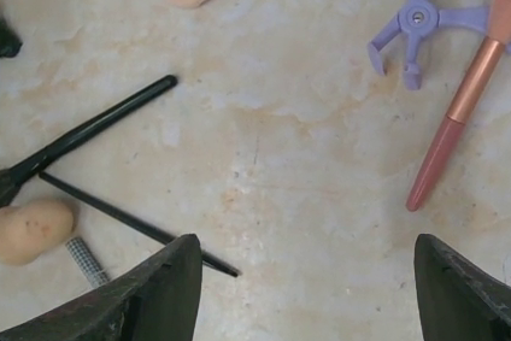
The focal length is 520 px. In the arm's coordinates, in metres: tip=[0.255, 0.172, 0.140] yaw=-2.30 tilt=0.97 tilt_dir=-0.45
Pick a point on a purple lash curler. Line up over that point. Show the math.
Purple lash curler: at (418, 18)
Where the gripper would land: (404, 224)
Gap right in the picture ≈ 0.013 m
Gap up in the picture ≈ 0.097 m
Picture right, in the arm's axes = (cos(yaw), sin(yaw)) = (cos(-2.30), sin(-2.30)) = (-0.666, -0.746)
Picture up, in the arm's axes = (-sin(yaw), cos(yaw)) = (0.746, -0.666)
Move = gap right × picture right + gap up × picture up = 0.013 × (-0.666, -0.746) + 0.097 × (0.746, -0.666) = (0.064, -0.074) m
New position = tip + move = (0.255, 0.172) + (0.064, -0.074) = (0.319, 0.098) m
Length of the move = √(0.064² + (-0.074)²) = 0.098 m
Already lined up (within 0.02 m)? 0.098 ≥ 0.02, so no
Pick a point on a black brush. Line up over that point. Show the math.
Black brush: at (0, 186)
Where the gripper would land: (404, 224)
Gap right in the picture ≈ -0.277 m
Gap up in the picture ≈ 0.021 m
Picture right, in the arm's axes = (cos(yaw), sin(yaw)) = (cos(-2.30), sin(-2.30)) = (-0.666, -0.746)
Picture up, in the arm's axes = (-sin(yaw), cos(yaw)) = (0.746, -0.666)
Move = gap right × picture right + gap up × picture up = -0.277 × (-0.666, -0.746) + 0.021 × (0.746, -0.666) = (0.200, 0.193) m
New position = tip + move = (0.255, 0.172) + (0.200, 0.193) = (0.455, 0.365) m
Length of the move = √(0.200² + 0.193²) = 0.278 m
Already lined up (within 0.02 m)? 0.278 ≥ 0.02, so no
